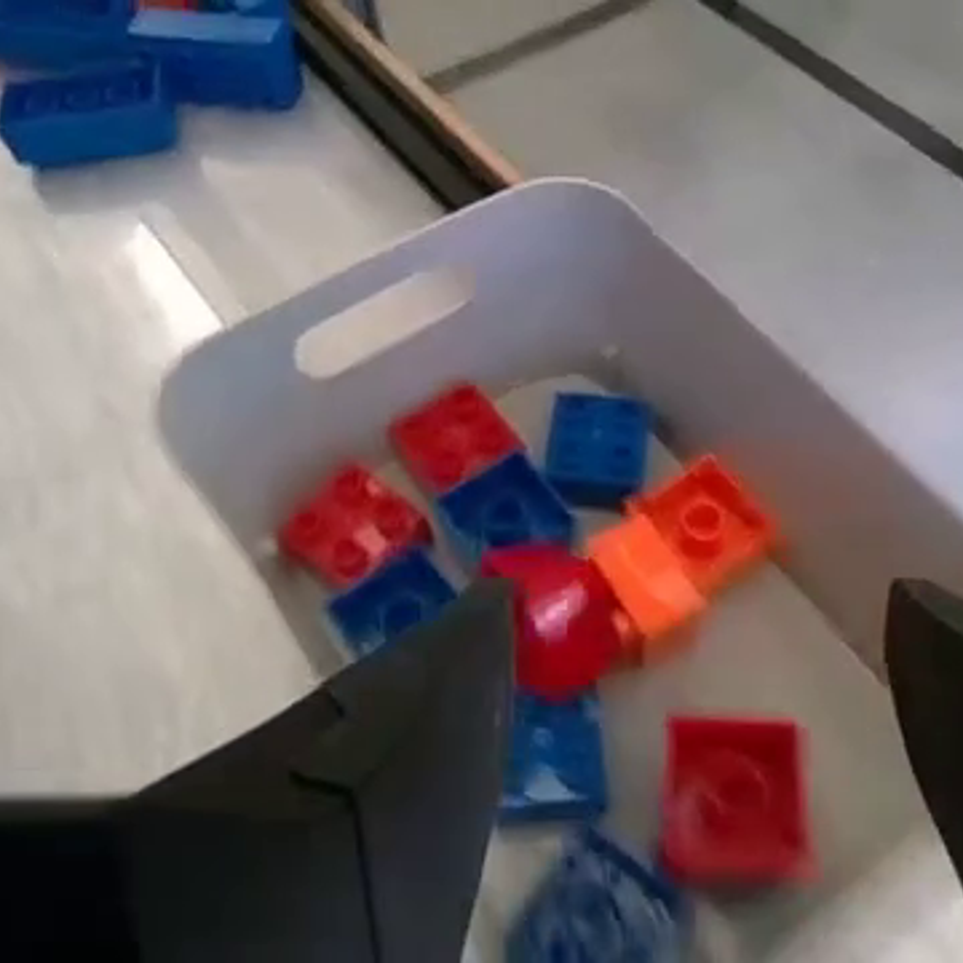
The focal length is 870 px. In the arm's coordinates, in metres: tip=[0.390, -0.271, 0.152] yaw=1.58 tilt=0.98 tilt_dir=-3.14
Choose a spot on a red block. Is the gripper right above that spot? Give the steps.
Red block: at (555, 621)
Where the gripper would land: (654, 829)
Gap right in the picture ≈ -0.025 m
Gap up in the picture ≈ 0.052 m
Picture right, in the arm's axes = (cos(yaw), sin(yaw)) = (cos(1.58), sin(1.58)) = (-0.009, 1.000)
Picture up, in the arm's axes = (-sin(yaw), cos(yaw)) = (-1.000, -0.009)
Move = gap right × picture right + gap up × picture up = -0.025 × (-0.009, 1.000) + 0.052 × (-1.000, -0.009) = (-0.052, -0.025) m
New position = tip + move = (0.390, -0.271) + (-0.052, -0.025) = (0.338, -0.296) m
Distance to move = √((-0.052)² + (-0.025)²) = 0.058 m
Lined up (within 0.02 m)? 0.058 ≥ 0.02, so no
